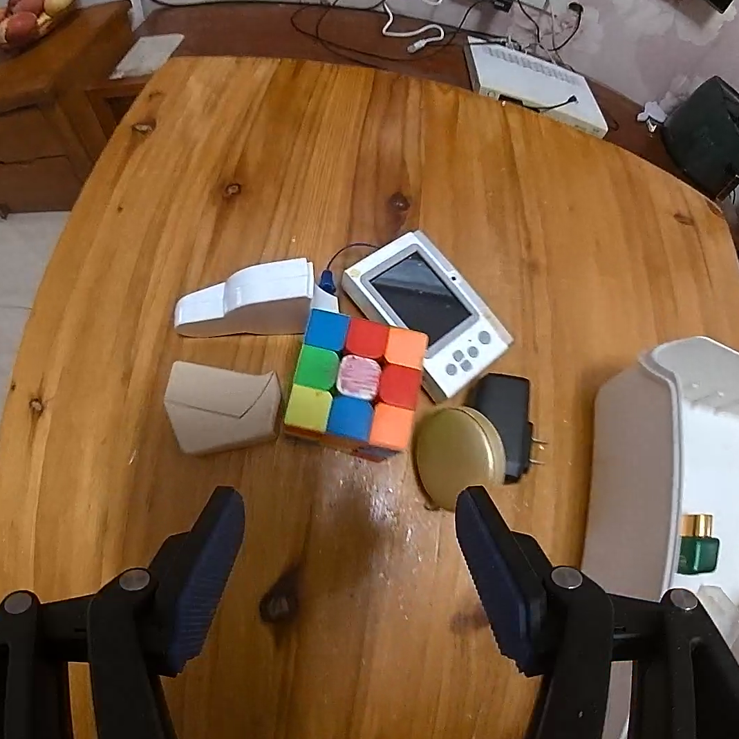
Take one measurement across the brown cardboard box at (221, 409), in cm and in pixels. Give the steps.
Physical size: about 4.2 cm
Endpoints: (216, 452), (226, 369)
Size in the image = sqrt((226 - 216)^2 + (452 - 369)^2) = 84 px
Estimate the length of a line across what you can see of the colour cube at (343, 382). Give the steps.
Physical size: about 5.4 cm
Endpoints: (295, 371), (417, 401)
Size in the image = sqrt((417 - 295)^2 + (401 - 371)^2) = 126 px
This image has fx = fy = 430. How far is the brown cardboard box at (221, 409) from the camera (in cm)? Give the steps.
Distance from the camera = focal length * physical size / size in the image = 430 * 4.2 / 84 = 21.5 cm
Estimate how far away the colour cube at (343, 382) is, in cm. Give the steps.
Distance from the camera = focal length * physical size / size in the image = 430 * 5.4 / 126 = 18.4 cm
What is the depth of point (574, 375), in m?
0.254
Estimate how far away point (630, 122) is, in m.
0.783
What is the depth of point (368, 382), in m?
0.181
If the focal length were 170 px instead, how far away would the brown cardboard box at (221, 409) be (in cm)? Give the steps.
Distance from the camera = focal length * physical size / size in the image = 170 * 4.2 / 84 = 8.5 cm
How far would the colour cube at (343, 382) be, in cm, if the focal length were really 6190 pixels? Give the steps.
Distance from the camera = focal length * physical size / size in the image = 6190 * 5.4 / 126 = 265.3 cm
